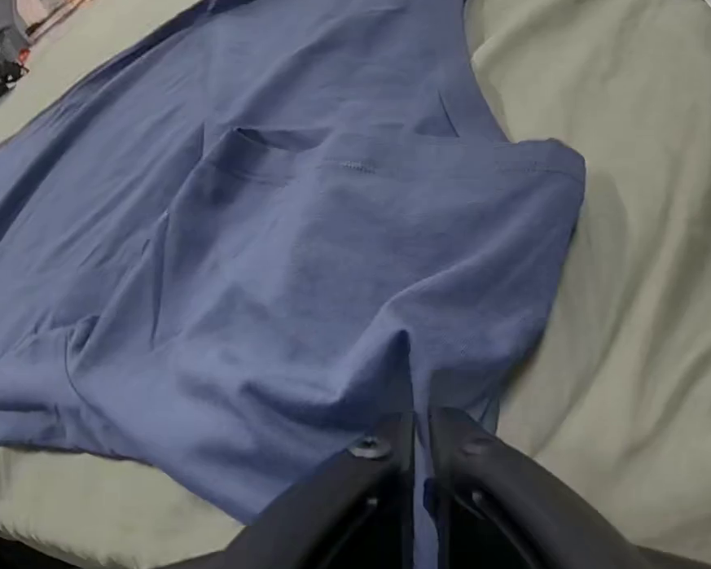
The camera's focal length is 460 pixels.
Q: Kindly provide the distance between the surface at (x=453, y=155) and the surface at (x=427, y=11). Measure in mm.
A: 136mm
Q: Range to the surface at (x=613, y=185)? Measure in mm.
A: 148mm
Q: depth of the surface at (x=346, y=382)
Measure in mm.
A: 141mm
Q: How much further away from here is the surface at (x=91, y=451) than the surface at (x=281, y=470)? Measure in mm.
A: 51mm
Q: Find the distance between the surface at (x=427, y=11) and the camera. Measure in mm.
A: 248mm
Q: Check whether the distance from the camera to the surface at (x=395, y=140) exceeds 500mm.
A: No
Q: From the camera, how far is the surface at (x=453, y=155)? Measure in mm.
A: 176mm
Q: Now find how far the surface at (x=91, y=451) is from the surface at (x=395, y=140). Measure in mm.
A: 205mm
